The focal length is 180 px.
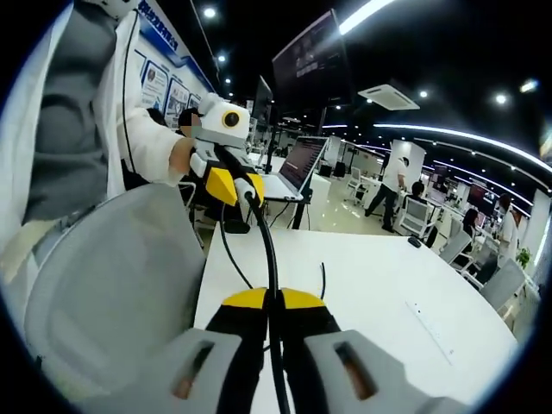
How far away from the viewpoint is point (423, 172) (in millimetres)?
4670

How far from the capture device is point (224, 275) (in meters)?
0.425

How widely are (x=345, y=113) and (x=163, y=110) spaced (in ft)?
15.947

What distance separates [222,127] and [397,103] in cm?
384.8

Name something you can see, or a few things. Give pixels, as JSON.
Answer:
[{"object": "cable", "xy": [263, 233]}]

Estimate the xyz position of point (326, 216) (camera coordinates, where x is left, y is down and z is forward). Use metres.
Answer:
(-0.940, 0.166, 3.270)

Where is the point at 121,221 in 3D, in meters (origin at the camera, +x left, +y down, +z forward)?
(0.248, 0.021, 0.212)

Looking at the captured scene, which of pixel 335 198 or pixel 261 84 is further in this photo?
pixel 335 198

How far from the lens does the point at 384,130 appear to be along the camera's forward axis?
4.716m

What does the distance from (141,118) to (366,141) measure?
6110 millimetres

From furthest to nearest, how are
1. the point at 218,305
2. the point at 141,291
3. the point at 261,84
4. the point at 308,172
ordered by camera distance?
the point at 261,84 > the point at 308,172 > the point at 218,305 > the point at 141,291

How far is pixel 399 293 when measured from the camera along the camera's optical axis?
1.427ft

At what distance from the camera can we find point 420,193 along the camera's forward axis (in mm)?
2059

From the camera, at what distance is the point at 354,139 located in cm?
512.6

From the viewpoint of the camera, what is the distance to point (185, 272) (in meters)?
0.355

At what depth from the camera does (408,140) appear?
4.658 m

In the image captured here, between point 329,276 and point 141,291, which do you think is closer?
point 141,291

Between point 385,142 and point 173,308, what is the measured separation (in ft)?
21.335
